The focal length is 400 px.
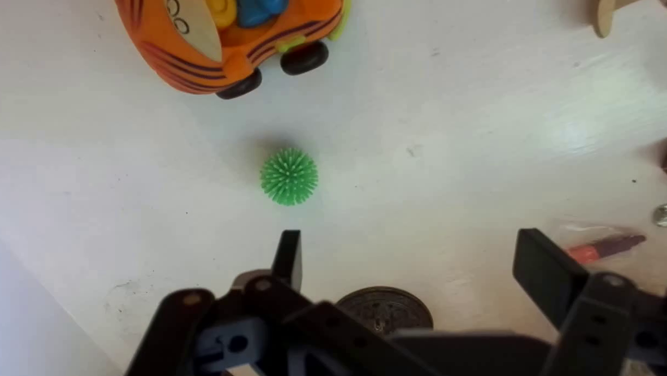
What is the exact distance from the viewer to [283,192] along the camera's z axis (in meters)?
0.26

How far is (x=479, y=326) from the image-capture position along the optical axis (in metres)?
0.34

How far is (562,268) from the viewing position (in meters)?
0.13

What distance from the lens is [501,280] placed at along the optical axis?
0.32 m

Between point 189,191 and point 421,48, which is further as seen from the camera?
point 189,191

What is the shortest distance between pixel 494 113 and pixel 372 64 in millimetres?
88

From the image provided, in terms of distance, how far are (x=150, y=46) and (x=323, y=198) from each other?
149mm

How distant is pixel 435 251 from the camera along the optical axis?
12.32 inches

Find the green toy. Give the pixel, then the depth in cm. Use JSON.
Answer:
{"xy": [289, 177], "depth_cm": 25.7}

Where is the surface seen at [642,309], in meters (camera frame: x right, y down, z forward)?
(0.085, 0.033, 0.109)

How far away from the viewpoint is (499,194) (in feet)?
0.95

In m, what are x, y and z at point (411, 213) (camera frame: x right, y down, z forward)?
(0.058, 0.019, 0.298)

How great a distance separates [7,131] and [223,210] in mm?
153

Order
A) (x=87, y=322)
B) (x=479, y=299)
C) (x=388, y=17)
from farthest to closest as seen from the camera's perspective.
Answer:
(x=87, y=322), (x=479, y=299), (x=388, y=17)

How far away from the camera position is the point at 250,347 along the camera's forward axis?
115 millimetres

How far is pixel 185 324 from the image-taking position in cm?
9.6

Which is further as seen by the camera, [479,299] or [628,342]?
[479,299]

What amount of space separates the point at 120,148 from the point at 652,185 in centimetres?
37.7
